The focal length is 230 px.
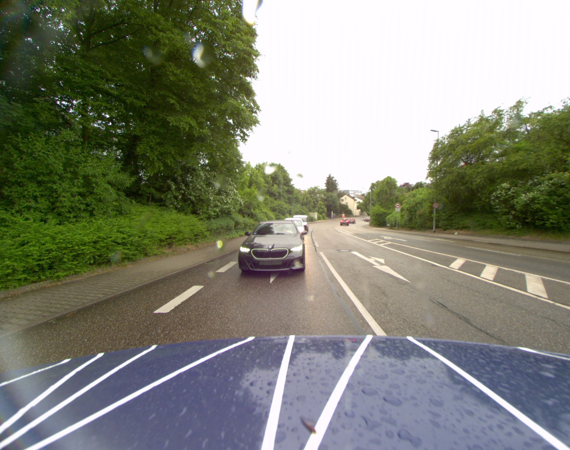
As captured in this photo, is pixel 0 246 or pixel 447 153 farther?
pixel 447 153

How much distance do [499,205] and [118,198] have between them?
21.7 meters

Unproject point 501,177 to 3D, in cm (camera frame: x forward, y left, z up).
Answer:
(1483, -1454, 318)

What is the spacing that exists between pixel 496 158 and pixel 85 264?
25.6m

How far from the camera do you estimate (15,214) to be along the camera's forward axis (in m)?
5.66

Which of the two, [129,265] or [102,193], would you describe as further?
[129,265]

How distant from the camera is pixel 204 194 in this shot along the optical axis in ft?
42.5

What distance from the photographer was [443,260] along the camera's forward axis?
337 inches

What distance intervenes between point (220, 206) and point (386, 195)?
4216 centimetres

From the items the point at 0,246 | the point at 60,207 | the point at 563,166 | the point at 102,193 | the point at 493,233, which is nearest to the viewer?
the point at 0,246

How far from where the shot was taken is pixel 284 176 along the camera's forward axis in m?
62.6

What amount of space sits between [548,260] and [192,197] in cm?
1599

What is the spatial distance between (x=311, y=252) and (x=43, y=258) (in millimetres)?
8891

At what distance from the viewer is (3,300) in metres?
4.66

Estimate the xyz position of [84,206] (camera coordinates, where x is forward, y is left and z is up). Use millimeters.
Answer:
(6499, 5520, 500)

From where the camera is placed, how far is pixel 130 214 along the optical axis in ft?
28.1

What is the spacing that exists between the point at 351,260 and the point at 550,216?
1260cm

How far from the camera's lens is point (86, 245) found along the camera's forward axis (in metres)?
5.96

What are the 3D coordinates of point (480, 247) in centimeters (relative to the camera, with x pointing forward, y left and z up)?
(1267, -1115, -126)

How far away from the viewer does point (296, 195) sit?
229 feet

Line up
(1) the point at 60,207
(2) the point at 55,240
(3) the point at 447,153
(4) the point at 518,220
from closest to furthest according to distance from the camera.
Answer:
(2) the point at 55,240 < (1) the point at 60,207 < (4) the point at 518,220 < (3) the point at 447,153

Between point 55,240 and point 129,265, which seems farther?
point 129,265

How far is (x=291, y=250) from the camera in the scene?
240 inches
